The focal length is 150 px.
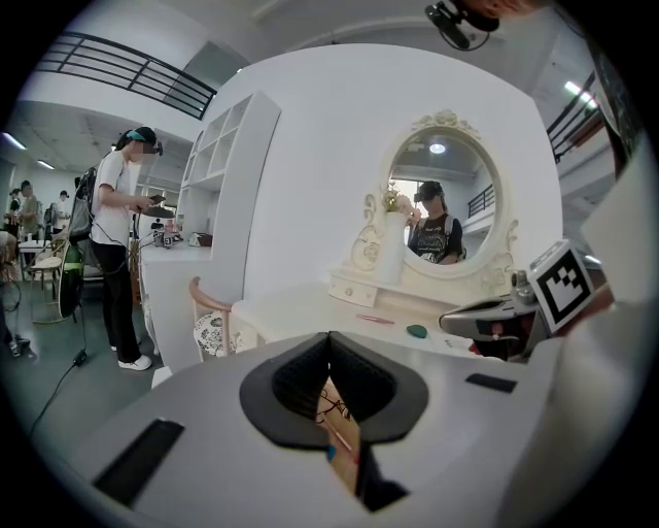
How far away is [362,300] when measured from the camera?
1.647ft

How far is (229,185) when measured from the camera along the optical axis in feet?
2.439

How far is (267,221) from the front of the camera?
892 mm

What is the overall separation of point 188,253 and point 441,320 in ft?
3.795

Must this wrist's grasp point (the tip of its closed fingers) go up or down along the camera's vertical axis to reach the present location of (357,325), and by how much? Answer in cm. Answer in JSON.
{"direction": "down", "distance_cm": 10.9}

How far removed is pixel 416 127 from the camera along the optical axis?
48.0 cm

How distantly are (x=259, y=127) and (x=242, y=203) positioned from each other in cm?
52.9

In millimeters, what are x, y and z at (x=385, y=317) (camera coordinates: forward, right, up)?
(436, 173, -170)

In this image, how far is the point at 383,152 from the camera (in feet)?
1.902

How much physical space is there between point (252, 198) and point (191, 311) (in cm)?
77.5

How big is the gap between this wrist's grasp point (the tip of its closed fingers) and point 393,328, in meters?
0.334

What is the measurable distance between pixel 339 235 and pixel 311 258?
0.178m

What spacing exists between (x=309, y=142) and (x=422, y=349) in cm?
102.6

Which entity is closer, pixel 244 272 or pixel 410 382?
pixel 410 382

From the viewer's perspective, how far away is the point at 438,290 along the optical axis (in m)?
0.496

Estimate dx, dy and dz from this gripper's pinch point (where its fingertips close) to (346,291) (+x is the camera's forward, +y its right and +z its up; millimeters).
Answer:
(408, 55, -51)

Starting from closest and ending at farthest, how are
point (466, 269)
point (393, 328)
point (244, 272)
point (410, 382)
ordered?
1. point (410, 382)
2. point (393, 328)
3. point (466, 269)
4. point (244, 272)

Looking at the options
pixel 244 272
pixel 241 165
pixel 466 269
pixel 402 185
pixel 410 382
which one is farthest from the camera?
pixel 244 272

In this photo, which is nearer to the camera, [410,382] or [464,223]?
[410,382]

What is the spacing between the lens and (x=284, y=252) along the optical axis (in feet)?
2.710

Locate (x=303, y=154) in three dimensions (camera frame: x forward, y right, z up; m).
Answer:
(0.769, -0.139, 0.599)

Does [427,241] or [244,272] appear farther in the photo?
[244,272]

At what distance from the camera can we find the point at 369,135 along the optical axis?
1.976 ft

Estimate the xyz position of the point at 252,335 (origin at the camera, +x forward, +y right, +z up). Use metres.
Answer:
(0.342, -0.187, -0.187)

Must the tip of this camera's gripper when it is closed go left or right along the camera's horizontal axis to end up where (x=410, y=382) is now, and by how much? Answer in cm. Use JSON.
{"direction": "right", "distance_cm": 2.7}

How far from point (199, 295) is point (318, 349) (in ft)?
2.140

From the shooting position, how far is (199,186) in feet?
3.261
